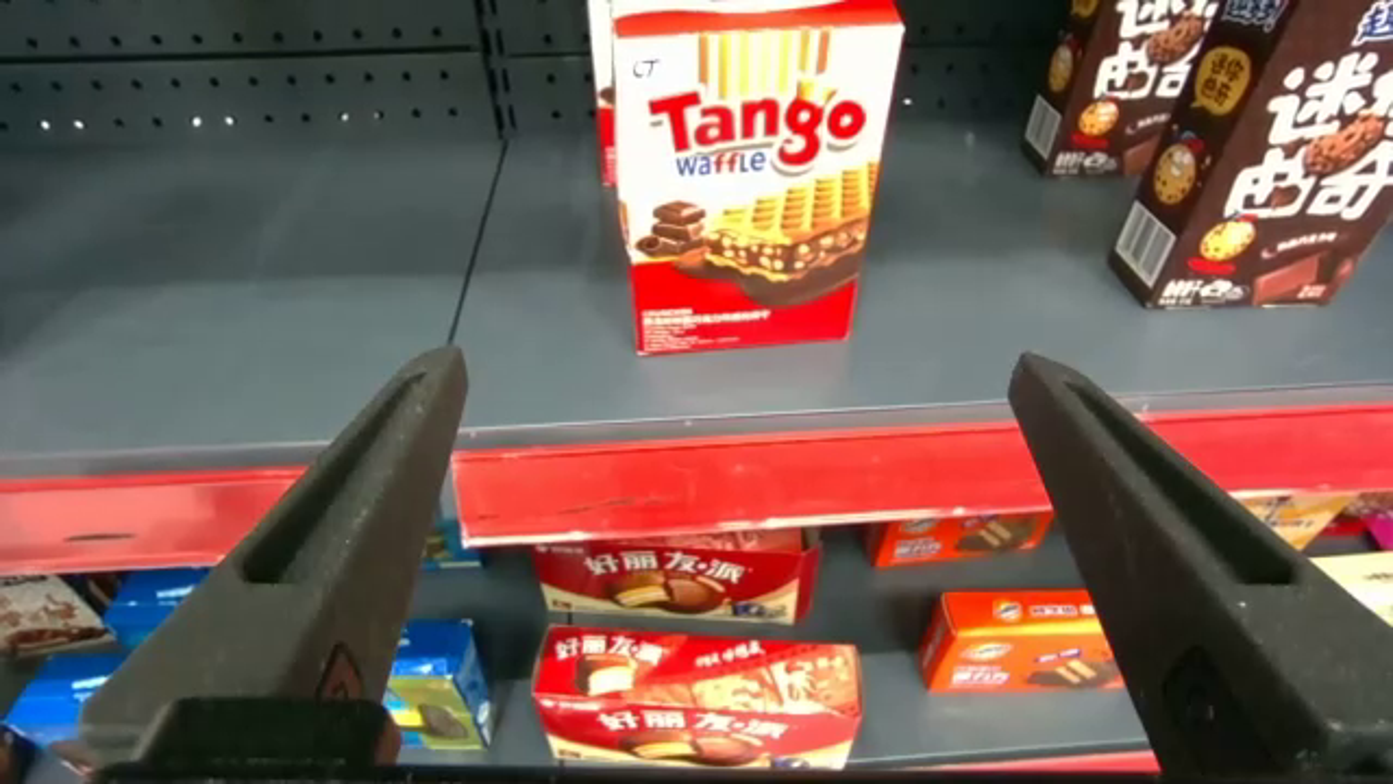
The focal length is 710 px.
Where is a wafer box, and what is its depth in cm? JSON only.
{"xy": [749, 162], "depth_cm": 26.1}
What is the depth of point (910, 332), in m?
0.323
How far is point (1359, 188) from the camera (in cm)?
28.7
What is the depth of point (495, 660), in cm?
59.9
